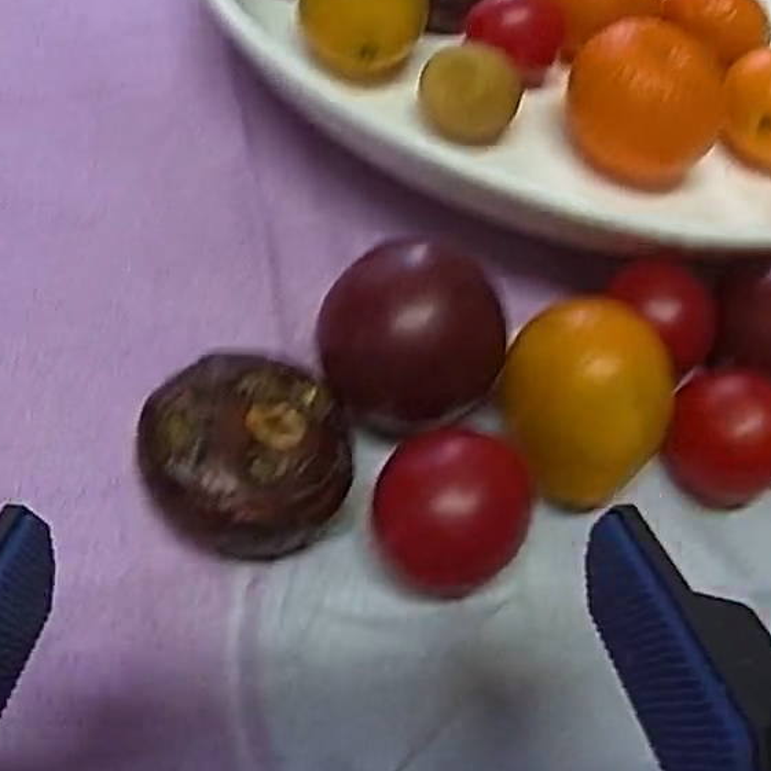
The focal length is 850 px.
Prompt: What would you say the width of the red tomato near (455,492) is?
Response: 2.9 cm.

